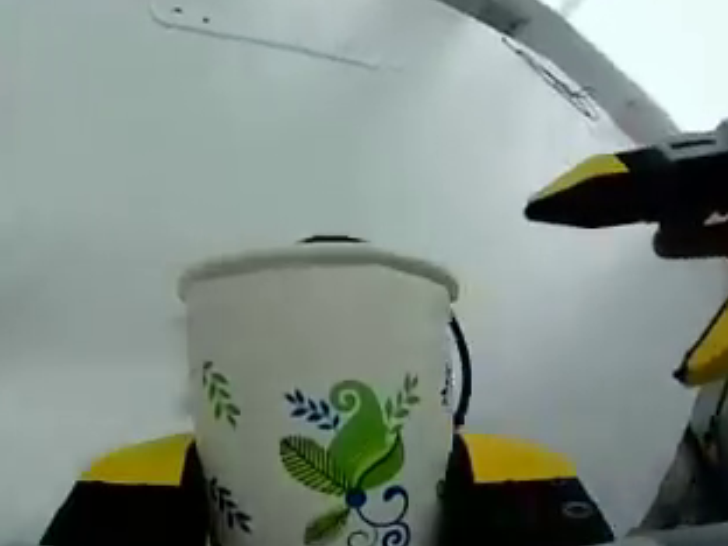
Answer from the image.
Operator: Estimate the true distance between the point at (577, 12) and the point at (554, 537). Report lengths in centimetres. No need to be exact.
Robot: 289 centimetres.
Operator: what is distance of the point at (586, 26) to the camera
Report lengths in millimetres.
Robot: 2259 millimetres.
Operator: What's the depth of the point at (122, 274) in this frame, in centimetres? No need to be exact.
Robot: 22 centimetres.
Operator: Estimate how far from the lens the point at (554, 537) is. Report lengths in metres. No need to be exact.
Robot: 0.07 metres.
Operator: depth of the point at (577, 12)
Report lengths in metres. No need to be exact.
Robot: 2.27 metres.
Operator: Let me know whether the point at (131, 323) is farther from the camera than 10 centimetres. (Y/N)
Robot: Y.
